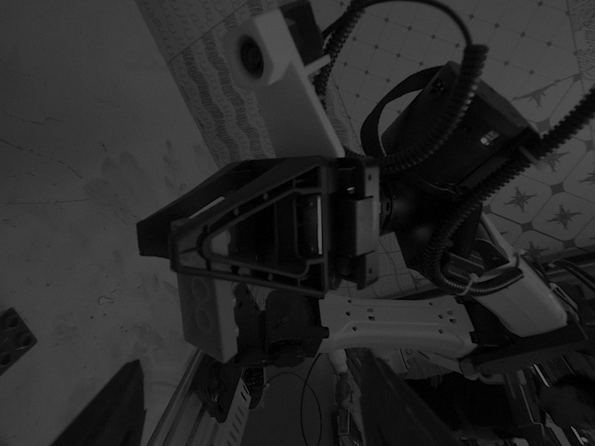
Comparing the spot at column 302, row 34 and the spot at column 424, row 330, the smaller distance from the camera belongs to the spot at column 302, row 34.
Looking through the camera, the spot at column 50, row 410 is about 23.8cm away.
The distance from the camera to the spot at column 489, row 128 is 18.8cm.
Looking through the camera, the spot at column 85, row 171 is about 32.4cm away.
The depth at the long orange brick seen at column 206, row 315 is 15.8cm.
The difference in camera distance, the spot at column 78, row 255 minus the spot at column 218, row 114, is -36.5cm.
